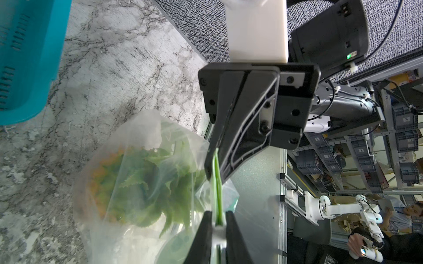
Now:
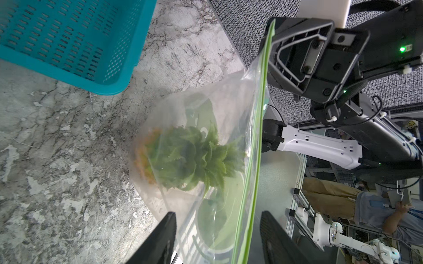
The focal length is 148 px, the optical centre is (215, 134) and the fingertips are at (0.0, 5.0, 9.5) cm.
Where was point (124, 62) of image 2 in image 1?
[33, 76]
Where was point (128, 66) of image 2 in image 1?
[40, 81]
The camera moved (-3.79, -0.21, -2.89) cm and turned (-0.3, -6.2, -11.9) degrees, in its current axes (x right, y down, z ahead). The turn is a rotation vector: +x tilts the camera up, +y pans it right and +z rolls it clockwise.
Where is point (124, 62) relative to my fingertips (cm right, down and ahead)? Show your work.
Same point in image 1: (33, 76)
Lens distortion: small
Without the rotation = (33, 76) rotated by (0.3, 6.2, 11.9) degrees = (82, 51)
Parallax in x = 82 - 124 = -42 px
Pixels from centre = 82 - 215 = -133 px
Depth = (focal length * move right - pixels from centre * move ahead) / parallax = (148 * (-3.79) - (-133) * (-2.89)) / (-42) = (-560.92 - 384.37) / (-42) = -945.29 / (-42) = 22.5 cm
Right of the camera ~ -14.0 cm
Down from the camera ~ -10.3 cm
From the fingertips = (right, down, depth) - fingertips = (-14.0, -10.3, 22.5) - (0.0, 5.0, 9.5) = (-14.0, -15.3, 13.0) cm
Between the fingers? no
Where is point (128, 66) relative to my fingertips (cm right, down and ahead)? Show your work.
Same point in image 1: (40, 81)
Lens distortion: small
Without the rotation = (40, 81) rotated by (0.3, 6.2, 11.9) degrees = (86, 56)
Parallax in x = 86 - 128 = -42 px
Pixels from centre = 86 - 215 = -129 px
Depth = (focal length * move right - pixels from centre * move ahead) / parallax = (148 * (-3.79) - (-129) * (-2.89)) / (-42) = (-560.92 - 372.81) / (-42) = -933.73 / (-42) = 22.2 cm
Right of the camera ~ -13.2 cm
Down from the camera ~ -9.6 cm
From the fingertips = (right, down, depth) - fingertips = (-13.2, -9.6, 22.2) - (0.0, 5.0, 9.5) = (-13.2, -14.6, 12.7) cm
Between the fingers? no
